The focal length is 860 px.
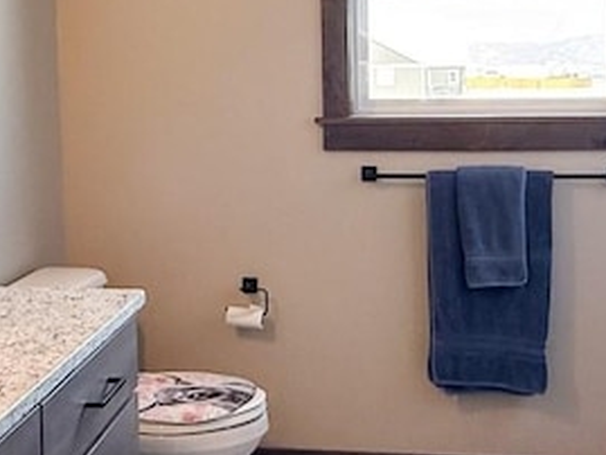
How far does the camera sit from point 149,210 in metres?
2.75

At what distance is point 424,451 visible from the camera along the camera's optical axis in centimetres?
278

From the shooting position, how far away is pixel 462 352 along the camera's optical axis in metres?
2.63

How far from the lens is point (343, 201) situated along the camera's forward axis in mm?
2675

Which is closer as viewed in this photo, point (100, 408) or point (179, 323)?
point (100, 408)

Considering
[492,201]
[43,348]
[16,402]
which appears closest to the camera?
[16,402]

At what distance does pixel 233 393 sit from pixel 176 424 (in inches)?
8.3

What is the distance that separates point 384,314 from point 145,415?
85 centimetres

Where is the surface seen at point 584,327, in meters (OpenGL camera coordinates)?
(0.84, -0.29, -2.66)

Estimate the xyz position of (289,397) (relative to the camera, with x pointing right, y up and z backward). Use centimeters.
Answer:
(-4, -53, -281)

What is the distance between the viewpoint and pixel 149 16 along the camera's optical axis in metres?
2.63

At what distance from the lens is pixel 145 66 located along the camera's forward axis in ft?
8.74

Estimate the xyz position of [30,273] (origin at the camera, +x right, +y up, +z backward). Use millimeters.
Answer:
(-788, -129, -2513)

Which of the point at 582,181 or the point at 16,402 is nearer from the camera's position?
the point at 16,402

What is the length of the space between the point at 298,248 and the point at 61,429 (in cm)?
136

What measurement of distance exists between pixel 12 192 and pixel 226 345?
0.84 meters

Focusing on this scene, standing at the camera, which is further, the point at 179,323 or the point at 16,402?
the point at 179,323

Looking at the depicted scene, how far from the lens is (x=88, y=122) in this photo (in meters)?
2.73

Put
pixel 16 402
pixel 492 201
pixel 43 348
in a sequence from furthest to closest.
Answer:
1. pixel 492 201
2. pixel 43 348
3. pixel 16 402

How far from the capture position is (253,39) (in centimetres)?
260

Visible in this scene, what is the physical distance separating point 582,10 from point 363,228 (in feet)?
3.08

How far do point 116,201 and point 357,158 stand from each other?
785 mm

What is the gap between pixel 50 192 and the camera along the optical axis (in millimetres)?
2669
